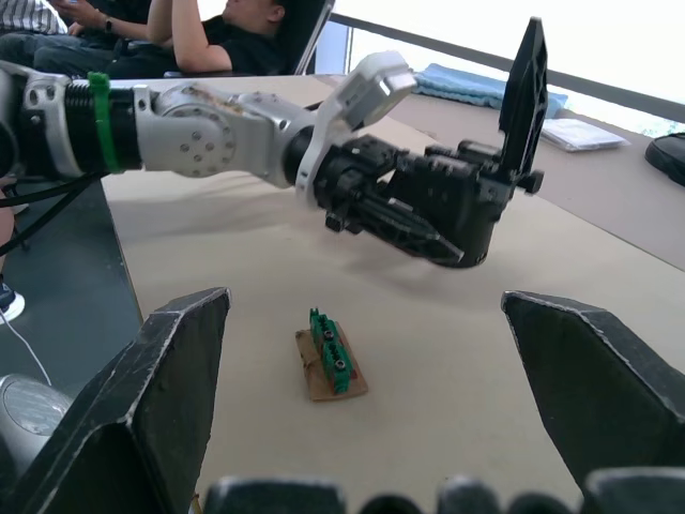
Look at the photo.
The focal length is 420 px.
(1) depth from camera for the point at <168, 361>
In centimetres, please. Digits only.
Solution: 6.7
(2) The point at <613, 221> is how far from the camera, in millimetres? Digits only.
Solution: 406
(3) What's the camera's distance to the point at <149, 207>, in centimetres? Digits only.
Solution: 34.7
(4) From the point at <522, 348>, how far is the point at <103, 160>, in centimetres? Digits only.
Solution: 28.9
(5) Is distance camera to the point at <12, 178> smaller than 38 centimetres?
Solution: yes
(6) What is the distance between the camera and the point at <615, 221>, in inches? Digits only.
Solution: 16.0
